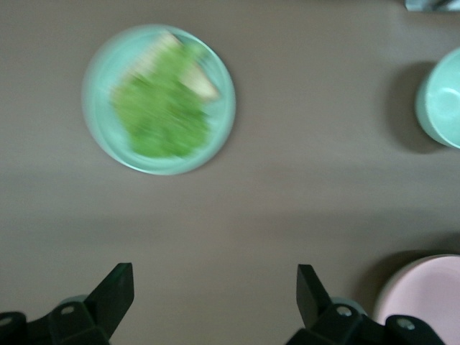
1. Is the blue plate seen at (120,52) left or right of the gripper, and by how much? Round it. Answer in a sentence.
The off-center distance of the blue plate seen at (120,52) from the gripper centerline is 14 cm left.
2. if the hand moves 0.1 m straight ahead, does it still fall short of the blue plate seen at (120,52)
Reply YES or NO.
YES
